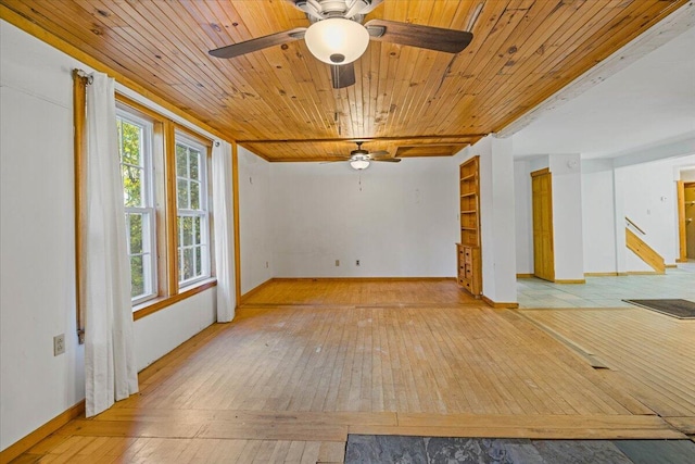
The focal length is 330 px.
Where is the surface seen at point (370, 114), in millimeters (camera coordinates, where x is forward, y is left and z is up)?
(3842, -272, 1365)

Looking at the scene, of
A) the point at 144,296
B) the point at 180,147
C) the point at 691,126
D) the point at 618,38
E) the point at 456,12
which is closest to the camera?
the point at 456,12

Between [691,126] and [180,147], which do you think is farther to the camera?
[691,126]

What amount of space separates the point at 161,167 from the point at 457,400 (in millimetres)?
3377

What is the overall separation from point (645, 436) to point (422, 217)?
5220mm

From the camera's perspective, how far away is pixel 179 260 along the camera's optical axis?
3779mm

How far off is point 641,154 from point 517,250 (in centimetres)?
282

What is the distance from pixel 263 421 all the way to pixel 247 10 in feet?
8.31

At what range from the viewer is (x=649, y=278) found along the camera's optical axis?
263 inches

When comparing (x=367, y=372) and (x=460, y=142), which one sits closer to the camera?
(x=367, y=372)

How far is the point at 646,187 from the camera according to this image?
296 inches

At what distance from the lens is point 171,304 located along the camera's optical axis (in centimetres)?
337

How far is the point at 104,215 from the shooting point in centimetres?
236

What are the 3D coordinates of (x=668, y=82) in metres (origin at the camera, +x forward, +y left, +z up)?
(3.16, -3.07, 1.43)

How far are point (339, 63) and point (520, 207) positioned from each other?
22.1ft

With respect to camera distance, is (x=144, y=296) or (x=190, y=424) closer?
(x=190, y=424)

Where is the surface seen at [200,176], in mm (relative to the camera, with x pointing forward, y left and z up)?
(4305, 1919, 722)

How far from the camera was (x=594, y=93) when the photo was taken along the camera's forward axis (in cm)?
345

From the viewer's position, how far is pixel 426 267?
22.7 feet

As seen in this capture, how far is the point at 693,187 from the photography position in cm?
957

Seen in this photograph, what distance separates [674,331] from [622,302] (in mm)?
1365

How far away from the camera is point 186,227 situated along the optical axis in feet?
13.0

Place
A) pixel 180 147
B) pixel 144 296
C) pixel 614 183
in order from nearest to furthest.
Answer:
pixel 144 296 < pixel 180 147 < pixel 614 183
